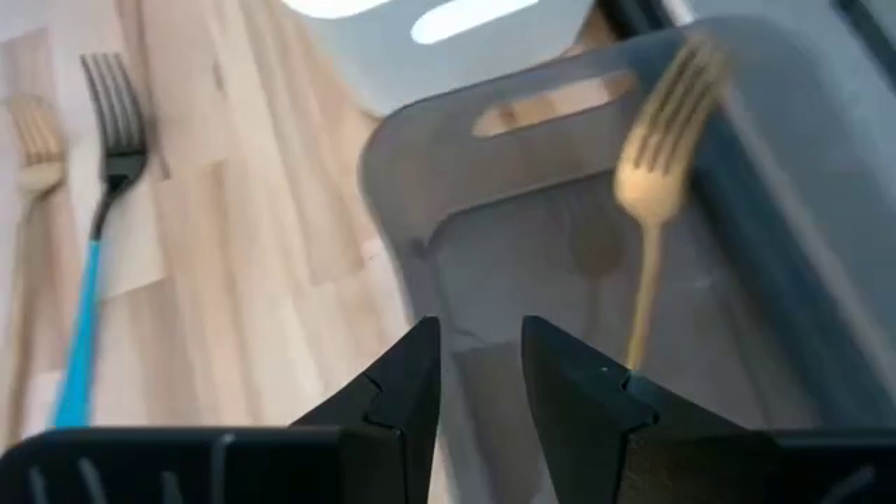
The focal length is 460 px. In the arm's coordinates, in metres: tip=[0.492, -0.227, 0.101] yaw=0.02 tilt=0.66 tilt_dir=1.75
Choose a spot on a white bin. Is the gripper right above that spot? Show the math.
White bin: at (412, 49)
Spot straight below the gripper: (497, 359)
Offset right in the image ~ -0.030 m
Offset up in the image ~ 0.119 m
Image right, in the arm's axes = (cos(yaw), sin(yaw)) = (cos(0.02), sin(0.02)) = (1.000, 0.020)
Image up, in the arm's axes = (-sin(yaw), cos(yaw)) = (-0.020, 1.000)
Move = offset right * image right + offset up * image up = -0.030 * (1.000, 0.020) + 0.119 * (-0.020, 1.000) = (-0.032, 0.118) m
New position = tip + move = (0.492, -0.227) + (-0.032, 0.118) = (0.460, -0.109) m
Length of the move = sqrt((-0.032)**2 + 0.118**2) = 0.122 m
Lined up (within 0.02 m)? 0.122 >= 0.02, so no
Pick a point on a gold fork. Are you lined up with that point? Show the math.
Gold fork: at (661, 142)
Spot straight below the gripper: (497, 359)
Offset right in the image ~ 0.060 m
Offset up in the image ~ 0.070 m
Image right, in the arm's axes = (cos(yaw), sin(yaw)) = (cos(0.02), sin(0.02)) = (1.000, 0.020)
Image up, in the arm's axes = (-sin(yaw), cos(yaw)) = (-0.020, 1.000)
Move = offset right * image right + offset up * image up = 0.060 * (1.000, 0.020) + 0.070 * (-0.020, 1.000) = (0.059, 0.071) m
New position = tip + move = (0.492, -0.227) + (0.059, 0.071) = (0.551, -0.156) m
Length of the move = sqrt(0.059**2 + 0.071**2) = 0.092 m
Lined up (within 0.02 m)? 0.092 >= 0.02, so no
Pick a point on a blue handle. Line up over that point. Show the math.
Blue handle: at (73, 406)
Spot straight below the gripper: (497, 359)
Offset right in the image ~ -0.199 m
Offset up in the image ~ -0.021 m
Image right, in the arm's axes = (cos(yaw), sin(yaw)) = (cos(0.02), sin(0.02)) = (1.000, 0.020)
Image up, in the arm's axes = (-sin(yaw), cos(yaw)) = (-0.020, 1.000)
Move = offset right * image right + offset up * image up = -0.199 * (1.000, 0.020) + (-0.021) * (-0.020, 1.000) = (-0.199, -0.025) m
New position = tip + move = (0.492, -0.227) + (-0.199, -0.025) = (0.293, -0.252) m
Length of the move = sqrt((-0.199)**2 + (-0.025)**2) = 0.201 m
Lined up before the move (within 0.02 m)? 0.201 >= 0.02, so no
